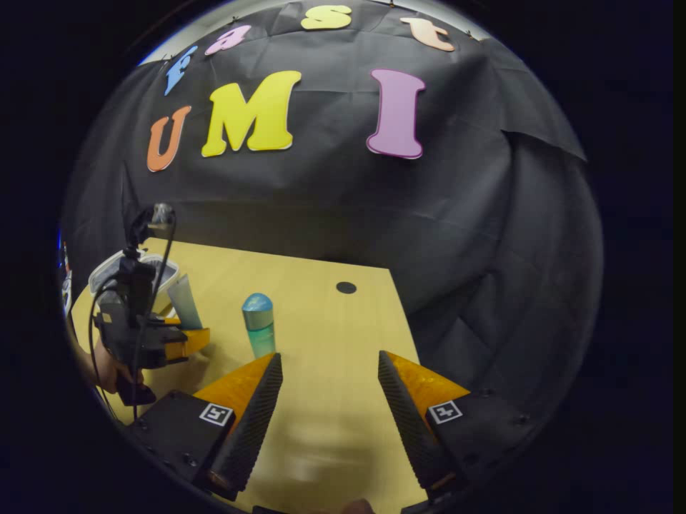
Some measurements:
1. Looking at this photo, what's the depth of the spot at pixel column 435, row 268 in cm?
around 77.7 centimetres
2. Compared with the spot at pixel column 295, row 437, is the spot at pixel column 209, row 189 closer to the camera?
no
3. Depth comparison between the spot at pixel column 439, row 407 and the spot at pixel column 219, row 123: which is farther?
the spot at pixel column 219, row 123
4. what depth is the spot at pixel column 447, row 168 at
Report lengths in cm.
around 63.9 centimetres
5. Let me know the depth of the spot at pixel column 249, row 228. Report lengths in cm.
around 73.7 centimetres
